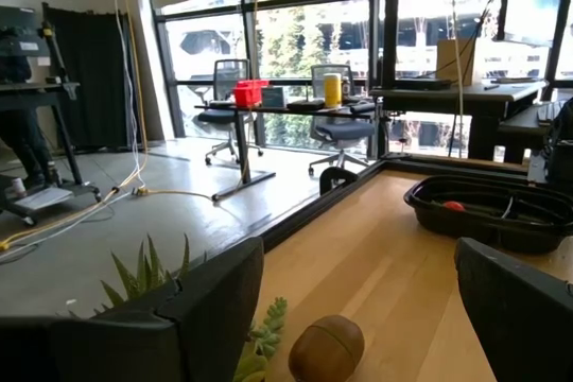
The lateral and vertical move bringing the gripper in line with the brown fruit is 12 mm to the left and 143 mm down.
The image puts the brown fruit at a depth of 258 mm.
